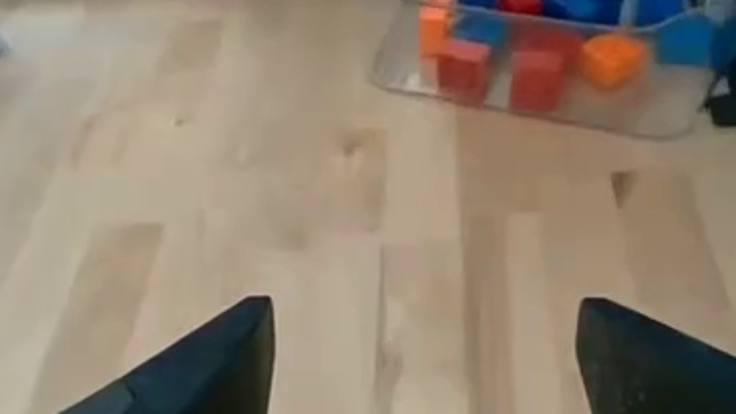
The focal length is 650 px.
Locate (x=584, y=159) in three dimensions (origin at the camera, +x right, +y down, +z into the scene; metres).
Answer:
(0.138, -0.030, 0.418)

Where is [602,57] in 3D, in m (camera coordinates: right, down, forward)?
(0.161, -0.103, 0.451)

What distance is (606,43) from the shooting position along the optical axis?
45.1cm

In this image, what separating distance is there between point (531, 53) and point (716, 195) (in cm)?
15.4

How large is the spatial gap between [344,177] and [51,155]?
219 mm

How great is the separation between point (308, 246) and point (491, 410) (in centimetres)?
14.5

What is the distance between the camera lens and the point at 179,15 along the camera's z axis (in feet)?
1.855

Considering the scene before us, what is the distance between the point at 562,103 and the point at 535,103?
0.059 feet

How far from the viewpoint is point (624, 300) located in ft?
1.156

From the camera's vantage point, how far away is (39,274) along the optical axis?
0.402 meters

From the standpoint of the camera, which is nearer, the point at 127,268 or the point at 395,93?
the point at 127,268

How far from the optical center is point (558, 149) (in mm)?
425

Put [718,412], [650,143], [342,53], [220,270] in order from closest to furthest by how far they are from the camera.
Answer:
[718,412]
[220,270]
[650,143]
[342,53]

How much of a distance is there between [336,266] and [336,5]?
0.264 m

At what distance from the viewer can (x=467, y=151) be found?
0.431 m

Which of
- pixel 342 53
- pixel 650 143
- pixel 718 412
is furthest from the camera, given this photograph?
pixel 342 53

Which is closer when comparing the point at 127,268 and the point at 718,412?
the point at 718,412

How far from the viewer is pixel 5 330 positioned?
14.85 inches

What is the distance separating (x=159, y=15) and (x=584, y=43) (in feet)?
1.162

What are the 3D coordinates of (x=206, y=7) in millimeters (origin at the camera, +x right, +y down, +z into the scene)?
(-141, -174, 568)

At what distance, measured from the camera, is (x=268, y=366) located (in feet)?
0.349

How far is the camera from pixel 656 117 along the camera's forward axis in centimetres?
43.4

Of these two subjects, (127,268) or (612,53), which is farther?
(612,53)
